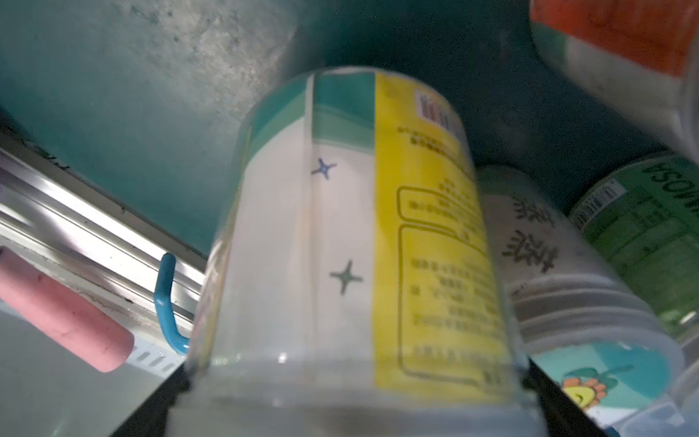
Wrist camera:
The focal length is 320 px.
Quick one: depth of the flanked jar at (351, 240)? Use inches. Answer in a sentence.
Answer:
From the lens, the flanked jar at (351, 240) is about 2.7 in away.
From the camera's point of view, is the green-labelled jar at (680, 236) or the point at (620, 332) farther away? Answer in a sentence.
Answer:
Ranking the point at (620, 332) and the green-labelled jar at (680, 236) by depth, the farther comes out as the green-labelled jar at (680, 236).
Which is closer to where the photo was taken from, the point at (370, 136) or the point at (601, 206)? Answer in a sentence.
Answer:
Depth-wise, of the point at (370, 136) and the point at (601, 206), the nearer is the point at (370, 136).
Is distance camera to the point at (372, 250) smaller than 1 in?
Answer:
Nope
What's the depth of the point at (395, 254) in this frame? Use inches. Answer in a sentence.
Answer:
The point at (395, 254) appears at a camera distance of 2.7 in.
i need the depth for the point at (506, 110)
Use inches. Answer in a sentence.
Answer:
The z-distance from the camera to the point at (506, 110) is 5.8 in.
